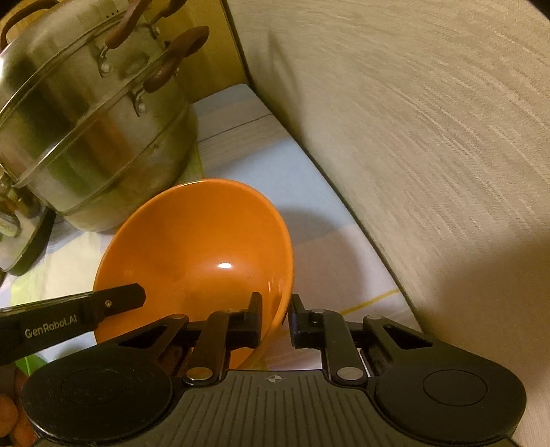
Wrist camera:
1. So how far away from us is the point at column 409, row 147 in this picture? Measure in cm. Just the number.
11.5
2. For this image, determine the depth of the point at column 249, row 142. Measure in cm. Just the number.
32.0
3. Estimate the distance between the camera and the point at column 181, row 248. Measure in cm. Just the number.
19.1
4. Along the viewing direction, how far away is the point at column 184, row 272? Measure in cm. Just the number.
19.7
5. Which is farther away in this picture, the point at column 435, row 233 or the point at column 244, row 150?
point at column 244, row 150
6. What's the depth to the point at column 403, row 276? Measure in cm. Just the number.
18.1
